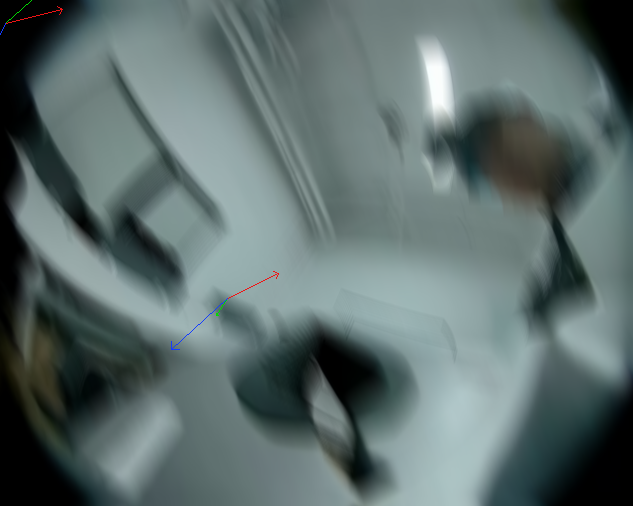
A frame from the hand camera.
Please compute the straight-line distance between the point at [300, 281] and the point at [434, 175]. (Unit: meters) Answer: 2.35
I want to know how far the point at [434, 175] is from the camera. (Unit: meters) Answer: 1.21
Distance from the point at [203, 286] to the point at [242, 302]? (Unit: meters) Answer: 0.62
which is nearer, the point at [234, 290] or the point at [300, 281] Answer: point at [234, 290]
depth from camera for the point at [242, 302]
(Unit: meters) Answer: 1.84
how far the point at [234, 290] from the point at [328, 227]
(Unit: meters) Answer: 1.75
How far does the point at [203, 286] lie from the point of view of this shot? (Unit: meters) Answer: 1.37
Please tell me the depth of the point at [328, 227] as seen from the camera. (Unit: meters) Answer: 2.56
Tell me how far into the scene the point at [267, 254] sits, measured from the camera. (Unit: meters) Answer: 2.09
